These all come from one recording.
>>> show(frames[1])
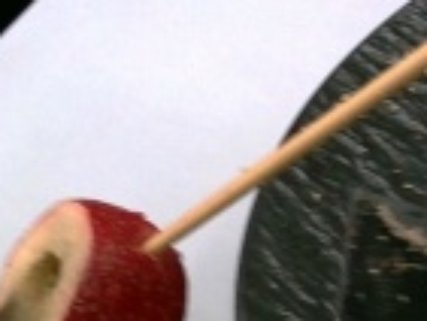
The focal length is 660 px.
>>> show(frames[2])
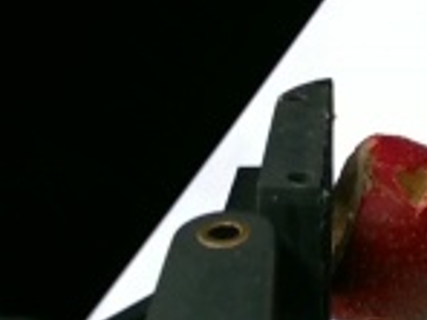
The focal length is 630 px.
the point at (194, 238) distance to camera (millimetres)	71
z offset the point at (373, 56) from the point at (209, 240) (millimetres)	359
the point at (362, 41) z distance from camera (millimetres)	454
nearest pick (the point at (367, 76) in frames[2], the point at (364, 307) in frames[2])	point at (364, 307) in frames[2]
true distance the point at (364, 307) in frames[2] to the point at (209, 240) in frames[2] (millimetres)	35
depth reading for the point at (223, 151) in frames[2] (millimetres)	540
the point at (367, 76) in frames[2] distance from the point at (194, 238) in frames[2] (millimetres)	371
